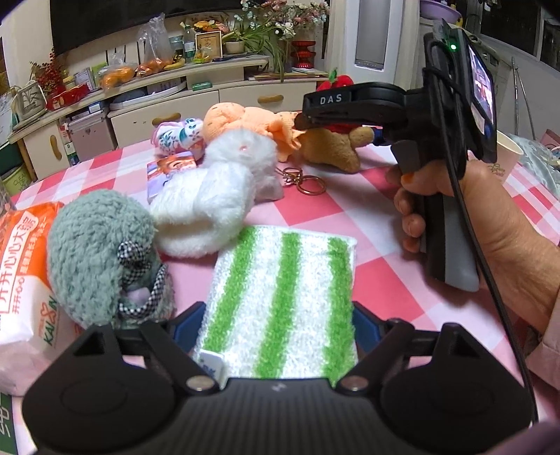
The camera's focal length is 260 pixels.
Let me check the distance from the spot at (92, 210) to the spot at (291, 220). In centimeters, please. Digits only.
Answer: 14.8
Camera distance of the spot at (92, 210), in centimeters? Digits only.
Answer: 11.7
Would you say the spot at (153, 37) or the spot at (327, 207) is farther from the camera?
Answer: spot at (153, 37)
